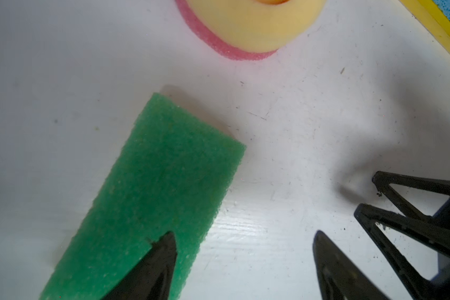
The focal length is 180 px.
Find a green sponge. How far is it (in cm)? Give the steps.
Pixel: (163, 189)
Edges: (98, 195), (198, 250)
Apparent size = √((198 - 98)² + (250 - 195)²) = 114 px
Real size ≈ 6.7 cm
Distance = focal length × real size / apparent size = 180 × 6.7 / 114 = 10.6 cm
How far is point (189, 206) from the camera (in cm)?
11.4
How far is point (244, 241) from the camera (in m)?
0.151
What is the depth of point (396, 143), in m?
0.224
